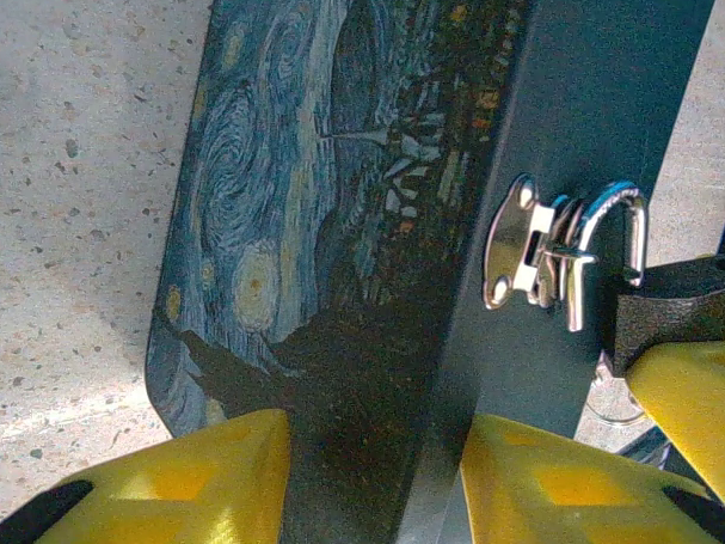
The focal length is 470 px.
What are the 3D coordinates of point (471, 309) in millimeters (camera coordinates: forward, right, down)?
(75, 18, 6)

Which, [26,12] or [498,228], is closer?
[498,228]

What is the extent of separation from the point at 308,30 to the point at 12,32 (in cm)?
8.9

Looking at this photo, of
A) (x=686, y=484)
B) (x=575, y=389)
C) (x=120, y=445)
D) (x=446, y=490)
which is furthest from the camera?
(x=120, y=445)

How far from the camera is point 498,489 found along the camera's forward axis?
0.222ft

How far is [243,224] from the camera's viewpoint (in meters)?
0.125

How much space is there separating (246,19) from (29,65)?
0.064m

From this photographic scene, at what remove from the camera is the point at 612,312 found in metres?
0.110

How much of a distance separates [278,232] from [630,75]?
0.081 m

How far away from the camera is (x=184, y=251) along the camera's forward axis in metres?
0.154

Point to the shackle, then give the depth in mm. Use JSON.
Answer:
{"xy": [620, 219], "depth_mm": 99}

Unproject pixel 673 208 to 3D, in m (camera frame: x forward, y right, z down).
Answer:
(0.463, 0.314, -0.064)

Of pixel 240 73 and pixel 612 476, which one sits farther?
pixel 240 73

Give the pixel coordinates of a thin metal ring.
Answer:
(608, 401)

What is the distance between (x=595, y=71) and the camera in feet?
0.264

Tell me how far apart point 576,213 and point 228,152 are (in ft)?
0.313

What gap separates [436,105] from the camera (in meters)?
0.076

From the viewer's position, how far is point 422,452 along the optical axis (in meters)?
0.077

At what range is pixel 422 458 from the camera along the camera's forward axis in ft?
0.255
